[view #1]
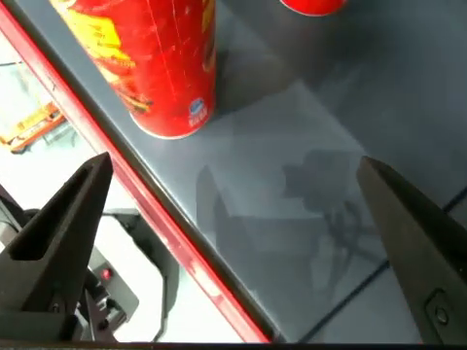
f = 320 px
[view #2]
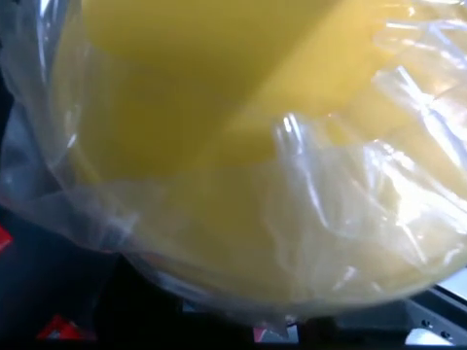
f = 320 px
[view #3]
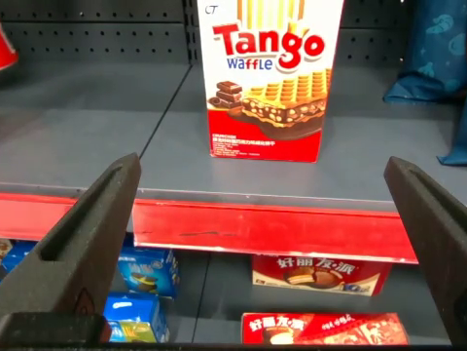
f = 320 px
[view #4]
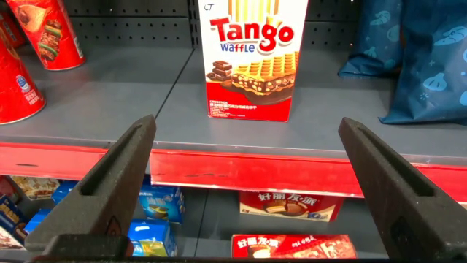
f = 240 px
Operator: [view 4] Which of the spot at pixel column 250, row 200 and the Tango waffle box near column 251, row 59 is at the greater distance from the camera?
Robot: The spot at pixel column 250, row 200.
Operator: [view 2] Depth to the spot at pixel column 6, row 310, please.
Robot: 29.5 centimetres.
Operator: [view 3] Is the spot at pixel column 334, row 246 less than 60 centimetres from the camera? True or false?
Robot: True.
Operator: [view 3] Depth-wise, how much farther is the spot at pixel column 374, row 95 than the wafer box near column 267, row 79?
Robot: 13.7 centimetres.
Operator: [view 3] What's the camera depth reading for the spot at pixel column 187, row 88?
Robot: 43.3 centimetres.
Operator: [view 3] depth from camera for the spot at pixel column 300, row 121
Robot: 29.2 centimetres.
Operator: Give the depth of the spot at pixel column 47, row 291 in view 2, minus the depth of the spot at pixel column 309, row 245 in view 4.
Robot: -17.2 centimetres.
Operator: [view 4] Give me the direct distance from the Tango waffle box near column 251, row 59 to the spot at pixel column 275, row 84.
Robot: 4.5 centimetres.
